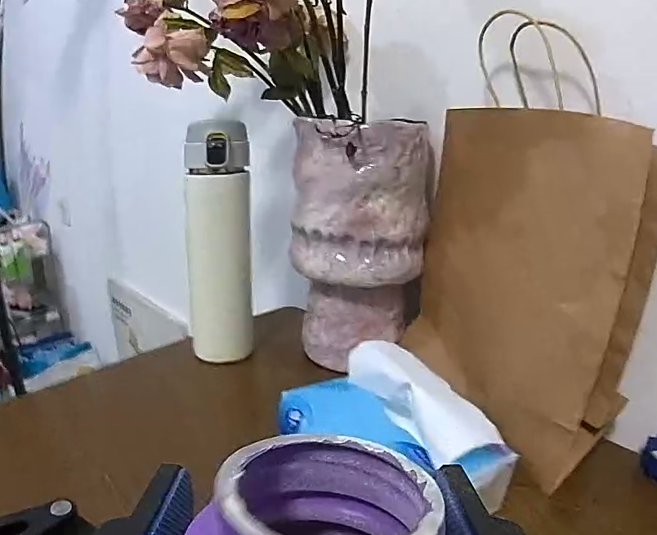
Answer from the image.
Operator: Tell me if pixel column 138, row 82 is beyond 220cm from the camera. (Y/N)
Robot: N
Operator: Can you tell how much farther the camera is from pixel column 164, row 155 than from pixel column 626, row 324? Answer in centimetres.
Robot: 58.6
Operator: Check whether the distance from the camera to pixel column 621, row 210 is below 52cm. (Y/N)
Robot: Y
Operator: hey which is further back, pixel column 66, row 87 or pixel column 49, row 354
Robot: pixel column 49, row 354
